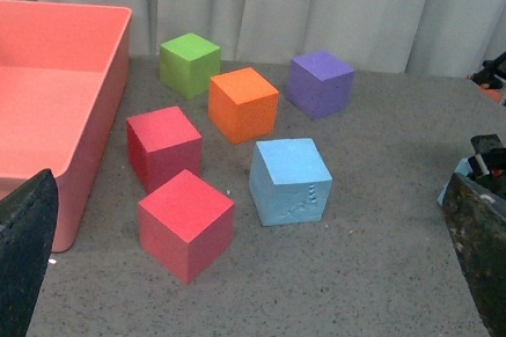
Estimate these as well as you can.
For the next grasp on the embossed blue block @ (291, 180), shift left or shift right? right
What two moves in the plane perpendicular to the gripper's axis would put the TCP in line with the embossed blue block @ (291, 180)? 7.0 centimeters right, then 20.5 centimeters down
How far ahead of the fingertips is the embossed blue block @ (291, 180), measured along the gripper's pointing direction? around 25.1 centimeters
